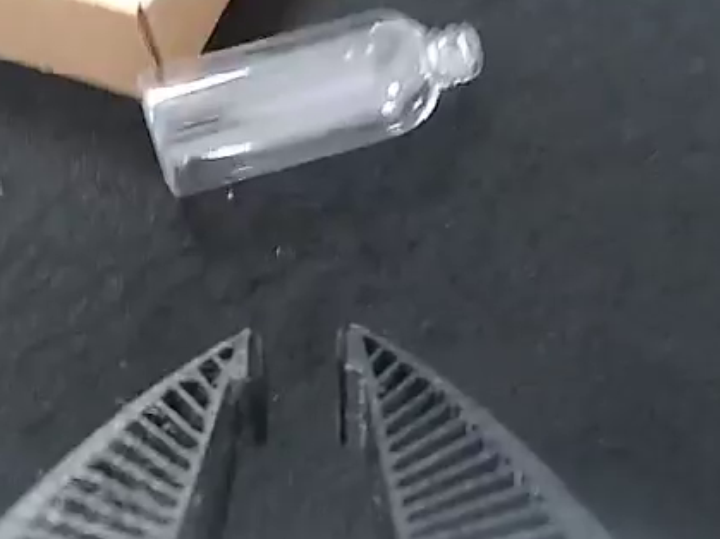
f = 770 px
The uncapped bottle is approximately forty-three millimetres in width.
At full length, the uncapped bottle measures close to one hundred sixteen millimetres.
